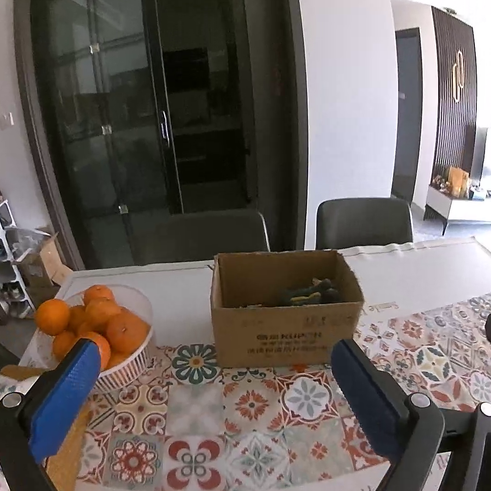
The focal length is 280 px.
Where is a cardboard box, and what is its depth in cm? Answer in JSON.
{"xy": [286, 316], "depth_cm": 39.2}
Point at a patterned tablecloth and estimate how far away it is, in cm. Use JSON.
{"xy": [201, 413], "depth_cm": 40.8}
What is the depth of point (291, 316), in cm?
39.1
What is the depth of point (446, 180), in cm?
202.1
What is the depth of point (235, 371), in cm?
47.4
